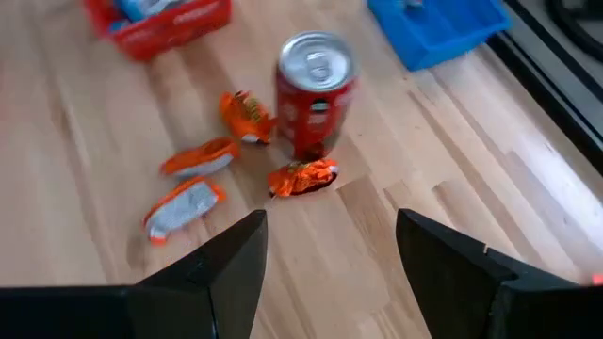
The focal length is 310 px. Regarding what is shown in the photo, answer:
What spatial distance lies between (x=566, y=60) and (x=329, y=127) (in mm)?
1884

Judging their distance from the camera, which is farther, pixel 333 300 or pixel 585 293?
pixel 333 300

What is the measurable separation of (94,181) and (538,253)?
1.481ft

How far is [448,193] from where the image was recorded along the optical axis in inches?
12.68

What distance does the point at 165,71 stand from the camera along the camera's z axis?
0.355 meters

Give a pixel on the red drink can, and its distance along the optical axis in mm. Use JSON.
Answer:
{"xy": [316, 89], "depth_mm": 212}

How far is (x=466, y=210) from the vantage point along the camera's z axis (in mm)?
317

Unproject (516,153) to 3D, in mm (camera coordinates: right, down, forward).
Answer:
(236, -18, 344)

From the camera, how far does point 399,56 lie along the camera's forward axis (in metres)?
0.382

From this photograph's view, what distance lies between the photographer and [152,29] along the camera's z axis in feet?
1.064

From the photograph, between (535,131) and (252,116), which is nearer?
(252,116)

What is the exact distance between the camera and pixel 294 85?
21.3cm

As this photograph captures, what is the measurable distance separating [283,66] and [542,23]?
6.584 ft

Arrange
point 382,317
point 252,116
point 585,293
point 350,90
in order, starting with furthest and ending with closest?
point 252,116
point 382,317
point 350,90
point 585,293

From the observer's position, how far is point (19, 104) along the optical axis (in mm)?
329

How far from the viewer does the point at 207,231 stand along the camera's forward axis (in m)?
0.294

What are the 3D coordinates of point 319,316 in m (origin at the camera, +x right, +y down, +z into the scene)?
(0.011, 0.132, 0.274)

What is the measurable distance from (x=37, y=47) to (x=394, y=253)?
464mm
